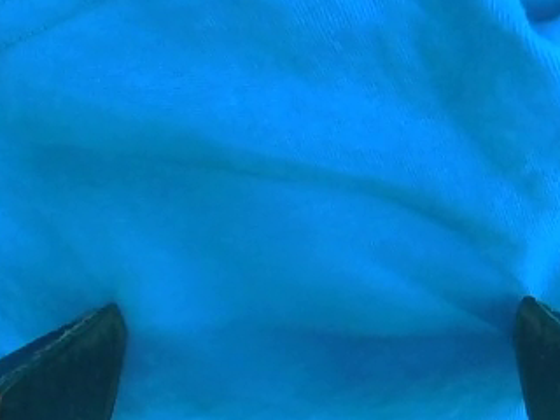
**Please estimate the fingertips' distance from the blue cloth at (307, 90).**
I'd put it at 5.1 cm.

